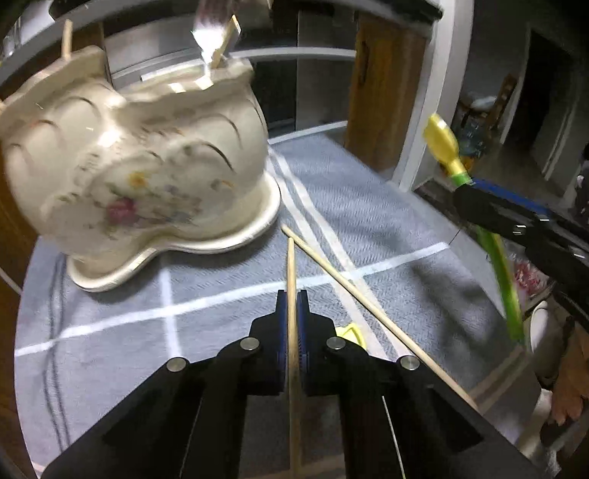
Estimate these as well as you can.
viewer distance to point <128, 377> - 10 centimeters
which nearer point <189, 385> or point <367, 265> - point <189, 385>
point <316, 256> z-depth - 16 centimeters
